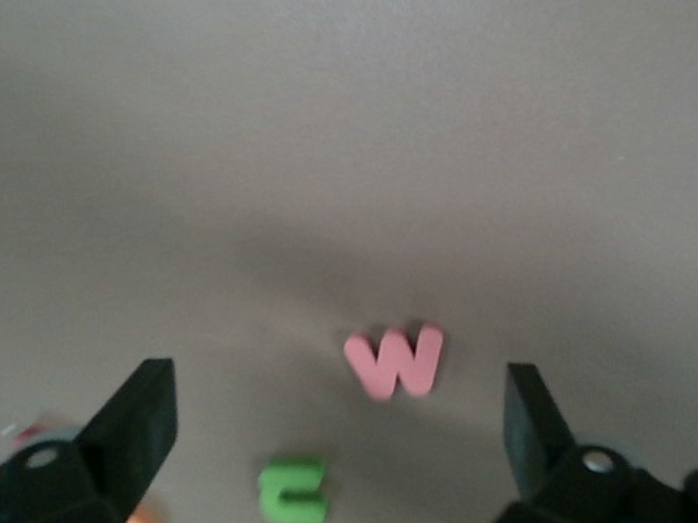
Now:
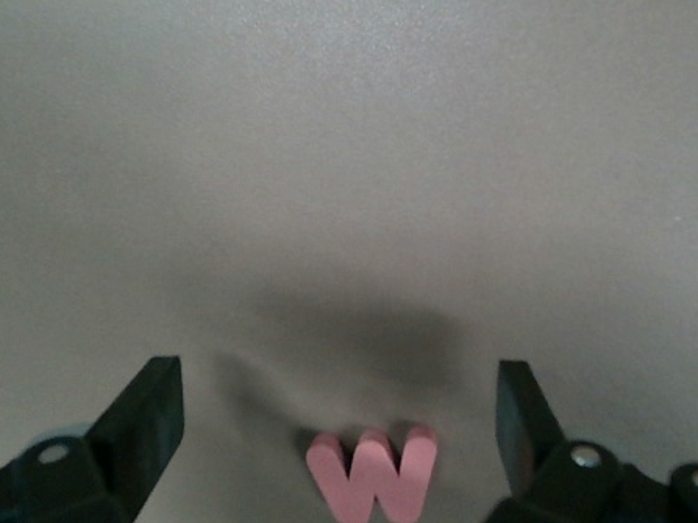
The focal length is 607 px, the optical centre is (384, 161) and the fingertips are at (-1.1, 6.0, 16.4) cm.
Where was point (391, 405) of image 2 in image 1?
[406, 307]
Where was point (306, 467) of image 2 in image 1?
[344, 355]
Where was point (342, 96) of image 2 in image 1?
[362, 73]
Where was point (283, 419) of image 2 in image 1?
[323, 322]
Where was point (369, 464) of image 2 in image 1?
[392, 351]
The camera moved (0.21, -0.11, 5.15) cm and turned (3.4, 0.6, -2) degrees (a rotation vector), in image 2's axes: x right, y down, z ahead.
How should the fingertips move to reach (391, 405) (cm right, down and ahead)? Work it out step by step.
Same point in image 1: (406, 307)
Lens distortion: small
With the camera's turn undone = (406, 307) rotated by (-3.4, -0.6, 2) degrees = (394, 346)
Parallax in y = 346 − 405 = -59 px
Pixels from centre = 346 − 161 = 185 px
Depth = (focal length × move down − pixels from centre × move ahead) / parallax = (607 × (-0.11) − 185 × 5.15) / (-59) = (-66.77 − 952.75) / (-59) = -1019.52 / (-59) = 17.3 cm
Right of the camera = (x − centre x) × depth / focal length = (391 − 384) × 17.3 / 607 = 0.2 cm
Down from the camera = (y − centre y) × depth / focal length = (405 − 161) × 17.3 / 607 = 7.0 cm
From the fingertips = (right, down, depth) − fingertips = (0.2, 7.0, 17.3) − (-1.1, 6.0, 16.4) = (1.3, 1.0, 0.9) cm
Between the fingers? maybe
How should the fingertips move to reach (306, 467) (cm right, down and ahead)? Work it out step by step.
Same point in image 1: (344, 355)
Lens distortion: small
With the camera's turn undone = (344, 355) rotated by (-3.4, -0.6, 2) degrees = (329, 394)
Parallax in y = 394 − 467 = -73 px
Pixels from centre = 394 − 161 = 233 px
Depth = (focal length × move down − pixels from centre × move ahead) / parallax = (607 × (-0.11) − 233 × 5.15) / (-73) = (-66.77 − 1199.95) / (-73) = -1266.72 / (-73) = 17.4 cm
Right of the camera = (x − centre x) × depth / focal length = (306 − 384) × 17.4 / 607 = -2.2 cm
Down from the camera = (y − centre y) × depth / focal length = (467 − 161) × 17.4 / 607 = 8.8 cm
From the fingertips = (right, down, depth) − fingertips = (-2.2, 8.8, 17.4) − (-1.1, 6.0, 16.4) = (-1.1, 2.8, 1.0) cm
Between the fingers? no
